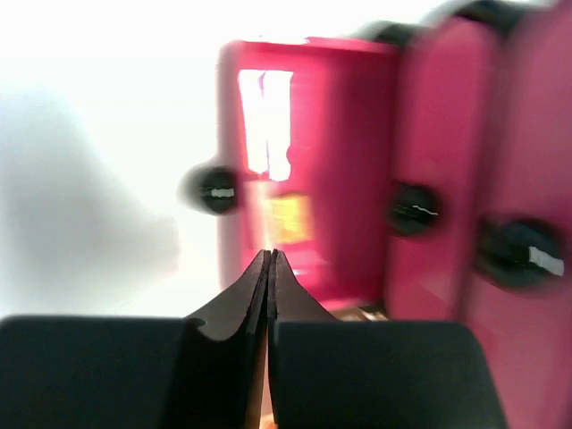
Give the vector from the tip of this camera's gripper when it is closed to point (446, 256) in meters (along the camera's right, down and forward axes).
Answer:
(0.091, 0.003, 0.034)

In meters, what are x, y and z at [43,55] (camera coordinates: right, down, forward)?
(-0.123, -0.083, 0.176)

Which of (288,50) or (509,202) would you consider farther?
(288,50)

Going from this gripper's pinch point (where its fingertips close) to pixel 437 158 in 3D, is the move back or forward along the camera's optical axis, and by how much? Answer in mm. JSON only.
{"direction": "forward", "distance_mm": 30}

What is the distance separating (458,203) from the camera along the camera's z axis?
0.559 ft

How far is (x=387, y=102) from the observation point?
24.0 cm

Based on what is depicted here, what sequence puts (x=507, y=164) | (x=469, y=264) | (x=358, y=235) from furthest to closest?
(x=358, y=235) → (x=469, y=264) → (x=507, y=164)

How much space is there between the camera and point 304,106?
232 mm

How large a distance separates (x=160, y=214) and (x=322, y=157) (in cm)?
11.5

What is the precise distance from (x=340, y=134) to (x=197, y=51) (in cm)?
10.5

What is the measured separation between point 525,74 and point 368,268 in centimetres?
17.0

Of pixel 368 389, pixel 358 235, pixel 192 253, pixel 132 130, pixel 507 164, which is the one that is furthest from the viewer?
pixel 358 235

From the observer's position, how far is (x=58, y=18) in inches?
6.84

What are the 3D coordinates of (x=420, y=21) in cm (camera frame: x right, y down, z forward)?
(9.7, -14.3, 24.9)

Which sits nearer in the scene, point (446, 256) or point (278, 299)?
point (278, 299)

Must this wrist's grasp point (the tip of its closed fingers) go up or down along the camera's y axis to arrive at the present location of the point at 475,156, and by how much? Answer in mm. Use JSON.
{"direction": "up", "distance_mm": 45}

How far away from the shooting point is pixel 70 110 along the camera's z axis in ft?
0.613

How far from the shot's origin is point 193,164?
22.0cm

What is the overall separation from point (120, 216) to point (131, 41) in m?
0.100

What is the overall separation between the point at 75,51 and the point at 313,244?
188 millimetres

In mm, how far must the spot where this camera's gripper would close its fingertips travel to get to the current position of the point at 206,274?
111

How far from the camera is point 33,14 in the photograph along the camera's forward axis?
0.558 ft

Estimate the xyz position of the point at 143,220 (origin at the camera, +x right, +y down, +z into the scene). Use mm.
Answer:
(-90, 0, 219)

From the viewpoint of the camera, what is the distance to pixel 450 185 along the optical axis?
0.174m

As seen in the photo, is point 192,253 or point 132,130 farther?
point 192,253

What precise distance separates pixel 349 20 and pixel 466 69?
0.105 meters

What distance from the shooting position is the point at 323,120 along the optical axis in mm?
238
